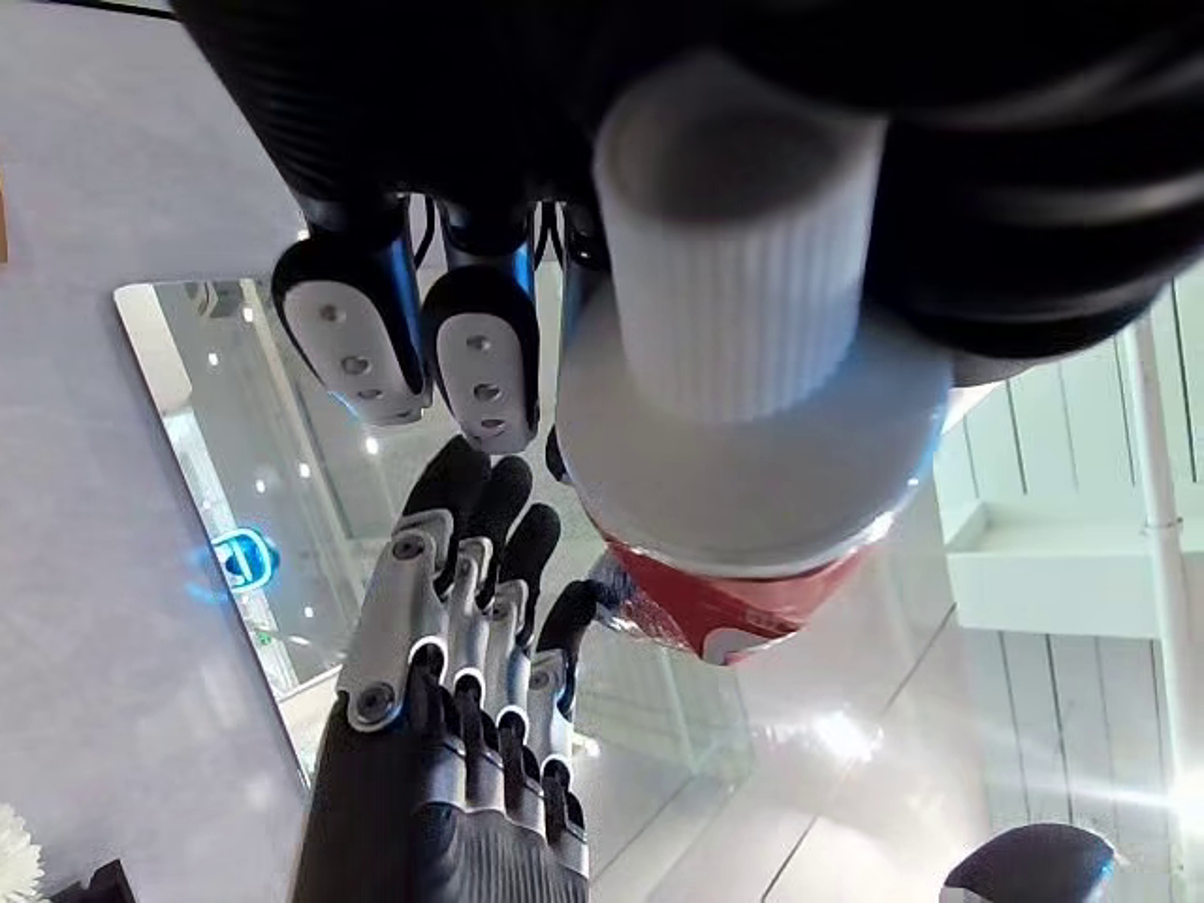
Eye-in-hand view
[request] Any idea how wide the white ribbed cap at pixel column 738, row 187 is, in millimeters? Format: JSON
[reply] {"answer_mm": 25}
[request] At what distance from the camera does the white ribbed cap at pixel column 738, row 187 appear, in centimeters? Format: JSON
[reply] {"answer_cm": 4.8}
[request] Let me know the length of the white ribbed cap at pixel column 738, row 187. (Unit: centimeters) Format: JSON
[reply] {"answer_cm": 3.8}
